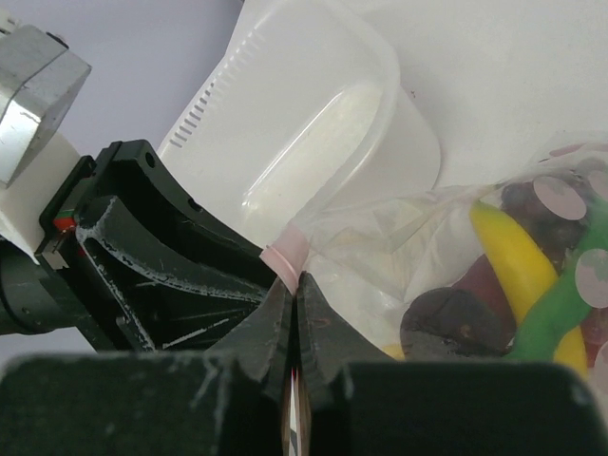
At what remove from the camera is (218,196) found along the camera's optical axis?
603 mm

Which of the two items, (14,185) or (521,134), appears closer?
(14,185)

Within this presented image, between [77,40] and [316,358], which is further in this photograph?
[77,40]

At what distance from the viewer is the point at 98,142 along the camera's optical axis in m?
0.749

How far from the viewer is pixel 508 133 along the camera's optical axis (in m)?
0.394

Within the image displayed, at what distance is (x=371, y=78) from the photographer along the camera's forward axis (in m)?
0.520

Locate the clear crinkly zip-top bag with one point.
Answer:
(428, 228)

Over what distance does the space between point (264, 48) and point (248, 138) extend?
0.124 meters

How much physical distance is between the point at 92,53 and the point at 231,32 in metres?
0.290

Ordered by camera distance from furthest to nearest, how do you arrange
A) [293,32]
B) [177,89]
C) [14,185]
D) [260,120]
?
[177,89]
[260,120]
[293,32]
[14,185]

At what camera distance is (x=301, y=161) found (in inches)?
22.74

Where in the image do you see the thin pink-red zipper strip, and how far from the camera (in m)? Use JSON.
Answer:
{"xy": [286, 252], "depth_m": 0.133}

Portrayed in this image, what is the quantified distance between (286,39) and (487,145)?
26.2cm

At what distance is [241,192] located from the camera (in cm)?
62.0

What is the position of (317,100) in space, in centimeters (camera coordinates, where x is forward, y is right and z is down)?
(56.2, 1.9, -17.4)

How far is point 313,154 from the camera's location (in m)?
0.566

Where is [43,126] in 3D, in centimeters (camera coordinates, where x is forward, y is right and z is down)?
(13.2, -8.5, -3.3)

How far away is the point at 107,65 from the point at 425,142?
628 mm

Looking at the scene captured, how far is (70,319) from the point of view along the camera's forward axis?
0.561ft
